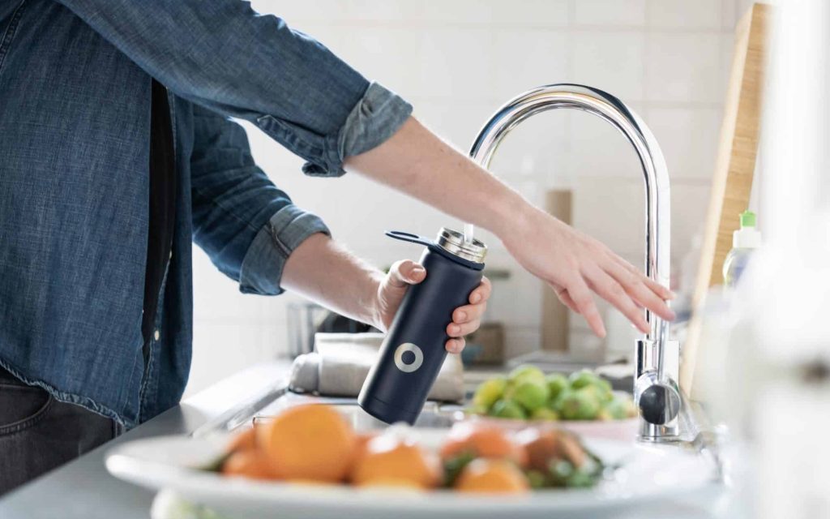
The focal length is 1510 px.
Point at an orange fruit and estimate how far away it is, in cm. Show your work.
Location: (309, 443)
Opposite edges: (256, 435), (353, 451)
Span in pixels = sqrt((353 - 256)^2 + (451 - 435)^2) = 98 px
Actual span: about 8.0 cm
Depth = focal length * actual span / span in pixels = 1510 * 8.0 / 98 = 123.3 cm
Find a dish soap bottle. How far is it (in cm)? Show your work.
Location: (741, 248)
Opposite edges: (728, 285), (754, 212)
Span in pixels = sqrt((754 - 728)^2 + (285 - 212)^2) = 77 px
Actual span: about 10.1 cm
Depth = focal length * actual span / span in pixels = 1510 * 10.1 / 77 = 198.1 cm
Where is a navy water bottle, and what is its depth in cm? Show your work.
Location: (422, 328)
Opposite edges: (382, 419), (460, 233)
Span in pixels = sqrt((460 - 382)^2 + (419 - 233)^2) = 202 px
Actual span: about 22.5 cm
Depth = focal length * actual span / span in pixels = 1510 * 22.5 / 202 = 168.2 cm
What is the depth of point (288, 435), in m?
1.228
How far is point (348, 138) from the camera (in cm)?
157.2
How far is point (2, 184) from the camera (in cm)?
180.8
